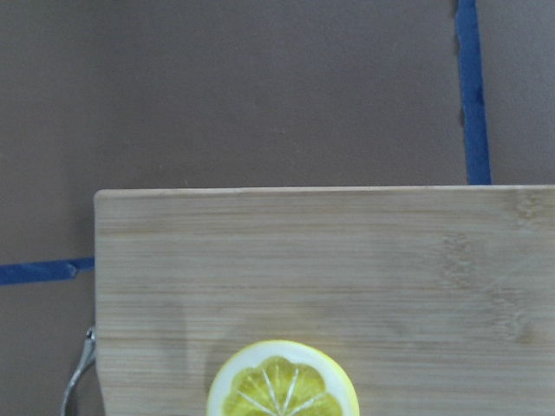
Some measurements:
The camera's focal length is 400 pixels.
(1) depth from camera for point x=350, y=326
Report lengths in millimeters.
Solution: Depth: 170 mm.
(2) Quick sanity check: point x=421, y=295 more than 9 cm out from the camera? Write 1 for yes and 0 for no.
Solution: 1
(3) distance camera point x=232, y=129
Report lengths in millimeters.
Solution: Somewhere near 191 mm.
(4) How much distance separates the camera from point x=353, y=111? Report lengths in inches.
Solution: Depth: 7 in.
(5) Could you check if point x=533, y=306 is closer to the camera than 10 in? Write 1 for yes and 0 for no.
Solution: 1
